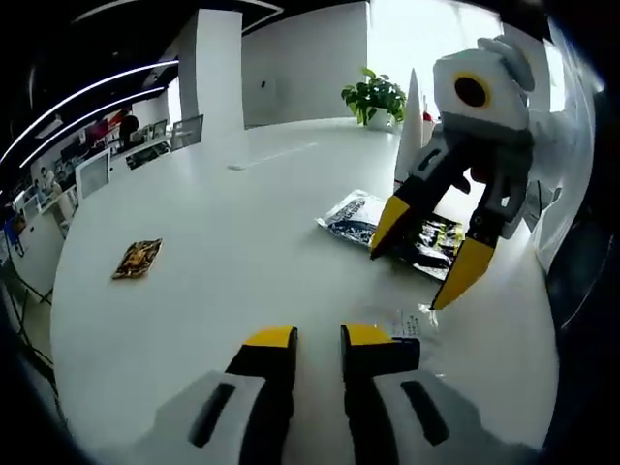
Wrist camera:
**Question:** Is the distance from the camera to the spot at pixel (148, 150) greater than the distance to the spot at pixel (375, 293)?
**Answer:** yes

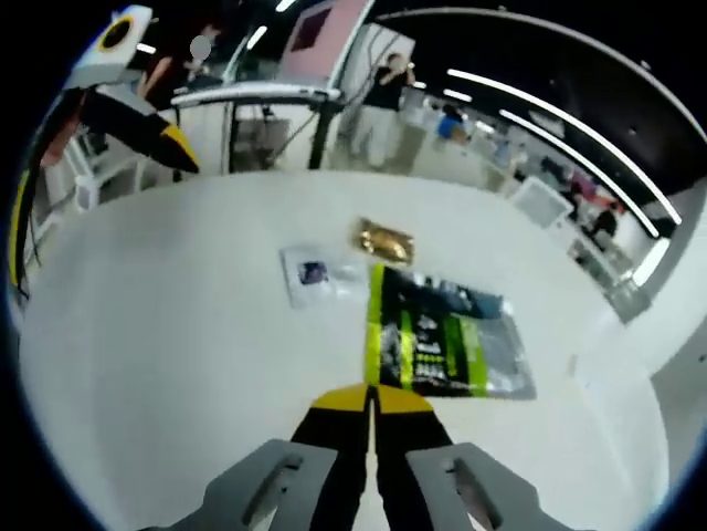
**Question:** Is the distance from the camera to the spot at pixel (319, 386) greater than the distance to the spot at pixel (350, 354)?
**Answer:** no

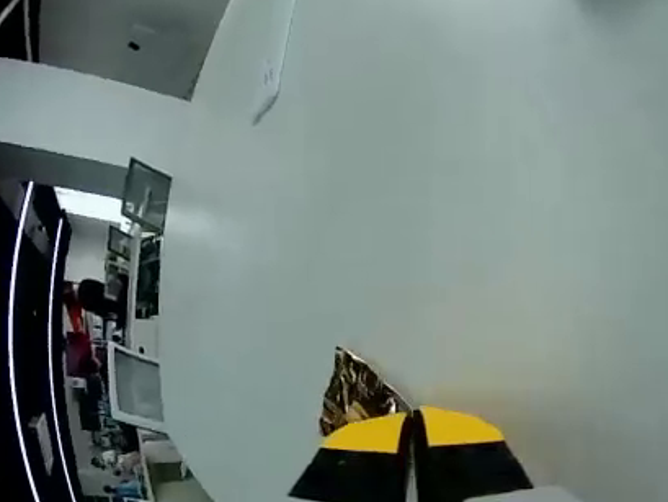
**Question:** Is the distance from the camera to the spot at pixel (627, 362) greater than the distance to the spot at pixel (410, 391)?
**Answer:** no

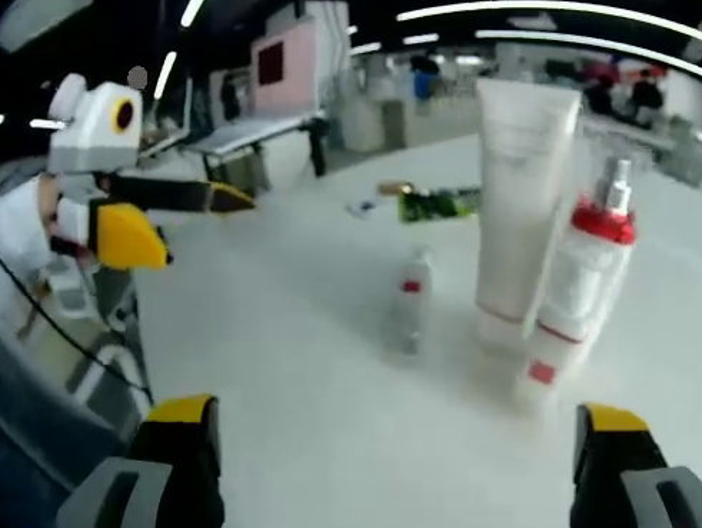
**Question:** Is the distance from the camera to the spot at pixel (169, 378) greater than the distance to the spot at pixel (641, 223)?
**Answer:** no

